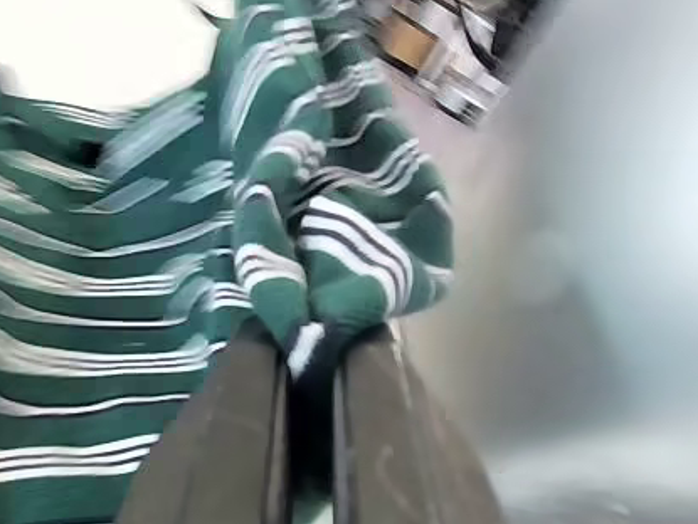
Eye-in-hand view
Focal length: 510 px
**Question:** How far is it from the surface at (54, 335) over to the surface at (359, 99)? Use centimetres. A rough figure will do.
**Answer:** About 12 centimetres, straight-line.

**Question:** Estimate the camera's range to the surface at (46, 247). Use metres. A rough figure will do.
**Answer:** I'd estimate 0.18 metres.

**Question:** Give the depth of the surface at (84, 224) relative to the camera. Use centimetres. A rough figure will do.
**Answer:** About 20 centimetres.

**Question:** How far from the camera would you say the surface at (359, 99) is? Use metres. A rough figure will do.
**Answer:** The surface at (359, 99) sits about 0.12 metres away.

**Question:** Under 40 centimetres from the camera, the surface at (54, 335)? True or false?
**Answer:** True

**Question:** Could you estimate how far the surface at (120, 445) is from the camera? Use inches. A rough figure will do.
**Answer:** Close to 6 inches.

